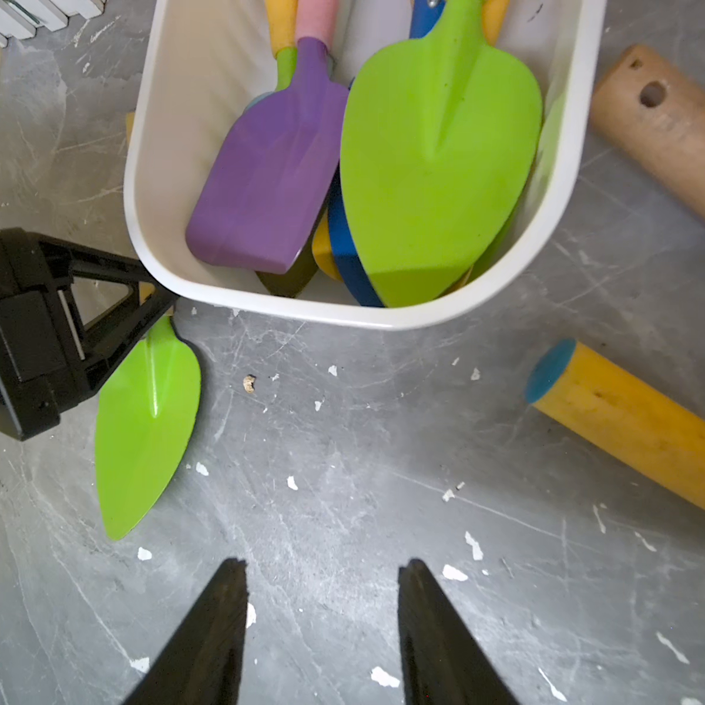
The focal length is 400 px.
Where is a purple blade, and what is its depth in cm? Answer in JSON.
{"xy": [258, 207], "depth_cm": 17.7}
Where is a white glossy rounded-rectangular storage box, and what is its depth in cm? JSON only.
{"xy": [211, 67], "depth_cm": 19.1}
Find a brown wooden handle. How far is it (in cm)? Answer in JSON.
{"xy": [653, 113], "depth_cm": 12.5}
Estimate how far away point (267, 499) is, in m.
0.200
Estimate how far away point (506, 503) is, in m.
0.162
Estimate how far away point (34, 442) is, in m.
0.266
